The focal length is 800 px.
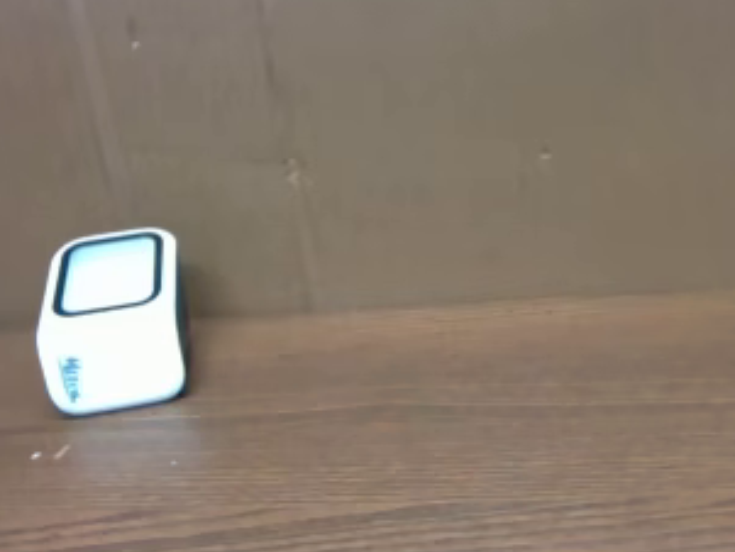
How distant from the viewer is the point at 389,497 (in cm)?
41.4

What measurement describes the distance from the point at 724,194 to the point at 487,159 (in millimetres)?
176

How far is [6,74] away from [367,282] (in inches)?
12.50

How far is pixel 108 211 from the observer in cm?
66.2

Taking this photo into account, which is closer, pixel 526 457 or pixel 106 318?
pixel 526 457

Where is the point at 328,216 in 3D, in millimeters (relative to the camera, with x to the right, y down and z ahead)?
(-29, -46, 629)

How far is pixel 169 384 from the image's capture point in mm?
540

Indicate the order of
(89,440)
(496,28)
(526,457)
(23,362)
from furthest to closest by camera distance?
(23,362) > (496,28) > (89,440) > (526,457)

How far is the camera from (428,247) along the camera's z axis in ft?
2.052

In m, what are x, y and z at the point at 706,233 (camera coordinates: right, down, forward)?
(0.257, -0.032, 0.582)

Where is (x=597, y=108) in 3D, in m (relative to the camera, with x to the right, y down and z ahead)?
(0.165, -0.119, 0.562)

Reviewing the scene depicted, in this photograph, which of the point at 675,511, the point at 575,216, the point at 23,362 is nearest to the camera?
the point at 675,511

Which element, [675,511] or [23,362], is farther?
[23,362]

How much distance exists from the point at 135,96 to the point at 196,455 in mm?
290

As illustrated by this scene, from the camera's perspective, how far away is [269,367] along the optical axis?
1.883 feet

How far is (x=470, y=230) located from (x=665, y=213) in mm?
147

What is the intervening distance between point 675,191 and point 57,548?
0.467 metres

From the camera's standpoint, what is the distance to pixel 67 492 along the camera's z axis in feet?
1.511

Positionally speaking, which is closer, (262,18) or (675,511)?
(675,511)

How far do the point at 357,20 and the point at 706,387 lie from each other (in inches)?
13.44

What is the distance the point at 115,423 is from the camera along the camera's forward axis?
52.7 cm

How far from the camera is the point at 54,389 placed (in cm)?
53.5

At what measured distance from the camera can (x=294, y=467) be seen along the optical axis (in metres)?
0.452
